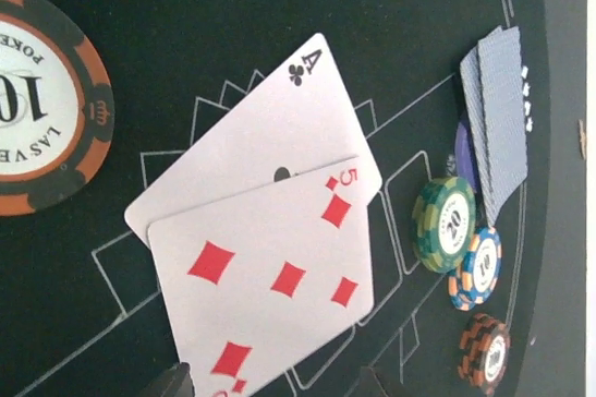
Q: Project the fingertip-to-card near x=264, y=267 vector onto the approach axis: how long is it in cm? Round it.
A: 4 cm
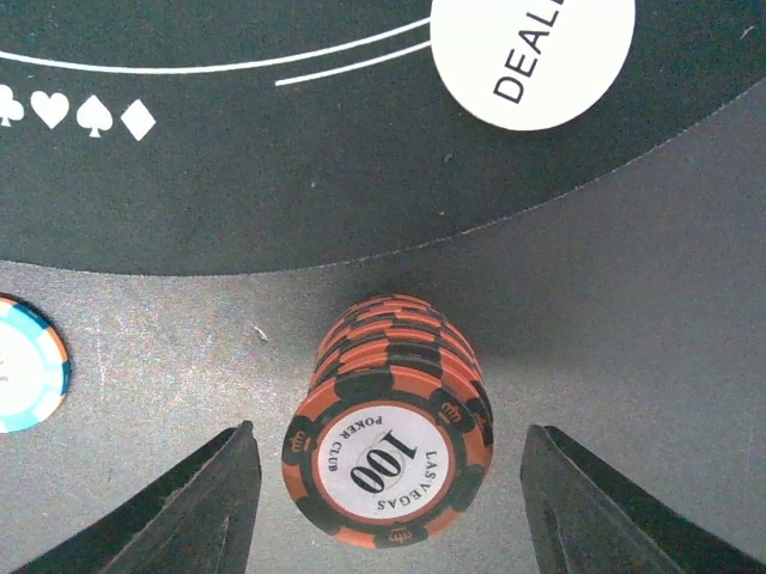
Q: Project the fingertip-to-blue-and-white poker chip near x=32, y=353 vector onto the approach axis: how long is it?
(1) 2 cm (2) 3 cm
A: (2)
